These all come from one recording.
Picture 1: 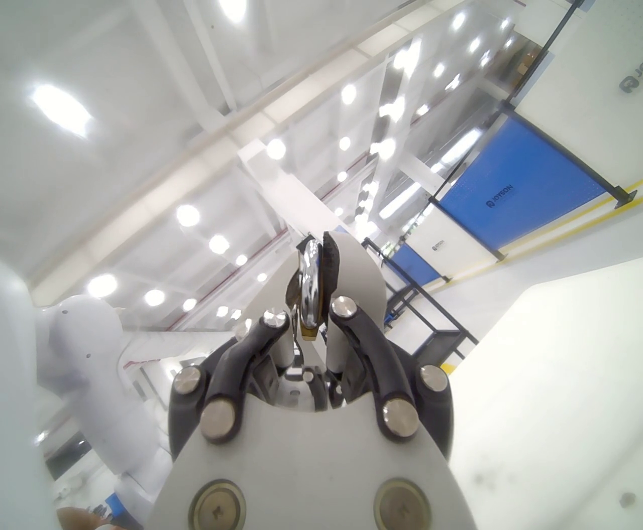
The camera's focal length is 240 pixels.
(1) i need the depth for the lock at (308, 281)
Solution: Approx. 11 cm
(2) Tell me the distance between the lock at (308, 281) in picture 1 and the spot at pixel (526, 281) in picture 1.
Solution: Approx. 259 cm
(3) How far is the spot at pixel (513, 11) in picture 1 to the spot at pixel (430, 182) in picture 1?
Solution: Approx. 271 cm
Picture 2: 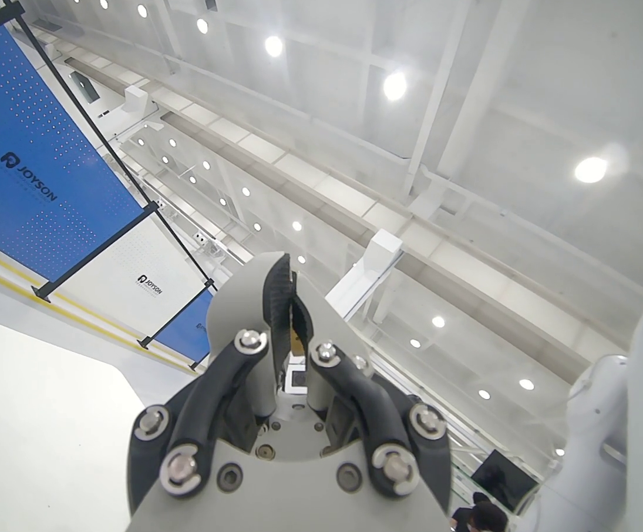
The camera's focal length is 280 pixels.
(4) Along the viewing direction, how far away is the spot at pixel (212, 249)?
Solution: Approx. 843 cm
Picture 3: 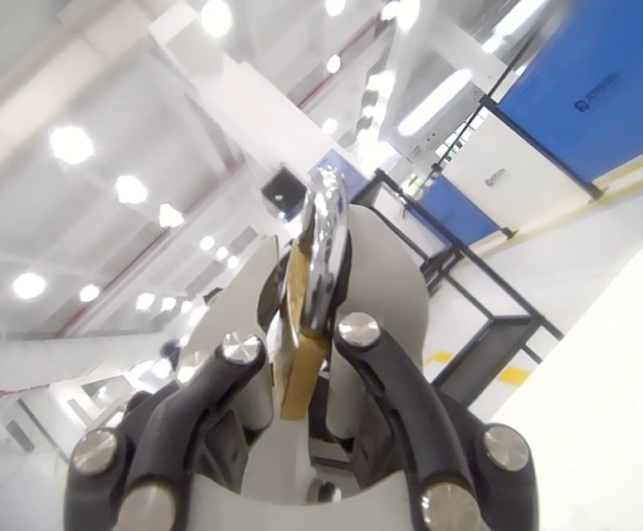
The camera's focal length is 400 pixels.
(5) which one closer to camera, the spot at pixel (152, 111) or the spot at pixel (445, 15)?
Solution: The spot at pixel (152, 111)
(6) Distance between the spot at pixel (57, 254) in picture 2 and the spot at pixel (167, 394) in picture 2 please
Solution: Approx. 160 cm
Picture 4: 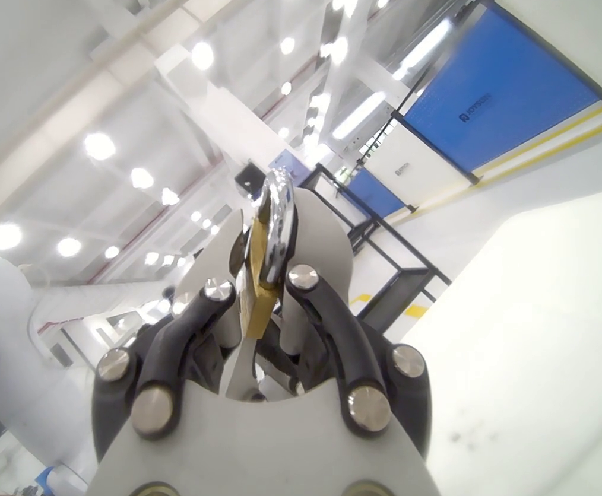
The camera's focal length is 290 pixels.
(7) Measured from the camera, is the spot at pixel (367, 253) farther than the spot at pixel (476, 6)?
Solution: Yes
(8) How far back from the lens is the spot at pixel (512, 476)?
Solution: Approx. 27 cm
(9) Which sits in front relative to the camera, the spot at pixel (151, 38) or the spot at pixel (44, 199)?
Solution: The spot at pixel (151, 38)
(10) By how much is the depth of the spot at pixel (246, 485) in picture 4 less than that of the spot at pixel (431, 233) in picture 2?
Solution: 715 cm
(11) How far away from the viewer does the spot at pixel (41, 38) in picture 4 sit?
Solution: Approx. 157 cm
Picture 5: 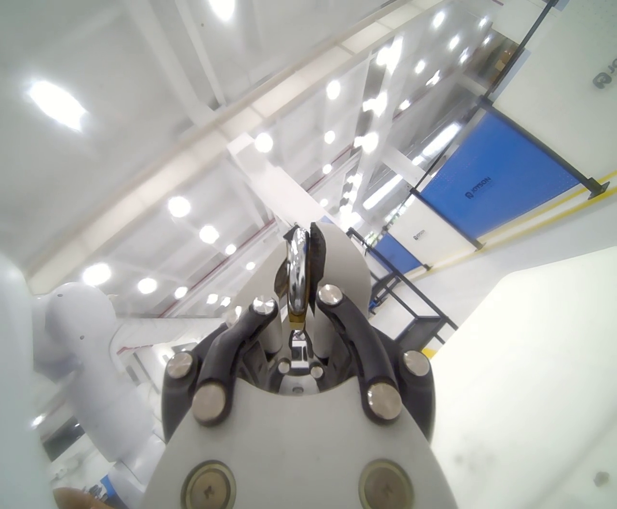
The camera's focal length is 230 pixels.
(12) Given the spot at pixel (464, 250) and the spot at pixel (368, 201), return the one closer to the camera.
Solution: The spot at pixel (464, 250)
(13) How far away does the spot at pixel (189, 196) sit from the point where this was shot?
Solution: Approx. 303 cm
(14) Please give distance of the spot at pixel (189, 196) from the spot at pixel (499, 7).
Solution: Approx. 544 cm
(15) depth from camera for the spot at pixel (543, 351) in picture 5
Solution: Approx. 31 cm
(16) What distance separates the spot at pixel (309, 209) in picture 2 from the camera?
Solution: Approx. 827 cm
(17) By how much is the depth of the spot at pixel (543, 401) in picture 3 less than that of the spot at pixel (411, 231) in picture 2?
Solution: 666 cm
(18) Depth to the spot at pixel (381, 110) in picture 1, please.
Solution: Approx. 391 cm
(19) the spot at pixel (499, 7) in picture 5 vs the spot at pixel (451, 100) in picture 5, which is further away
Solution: The spot at pixel (451, 100) in picture 5
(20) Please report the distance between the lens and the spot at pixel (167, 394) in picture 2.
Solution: Approx. 258 cm
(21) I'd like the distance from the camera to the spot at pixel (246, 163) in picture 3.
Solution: Approx. 471 cm
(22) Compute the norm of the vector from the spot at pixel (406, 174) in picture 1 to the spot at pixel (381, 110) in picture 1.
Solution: Approx. 141 cm
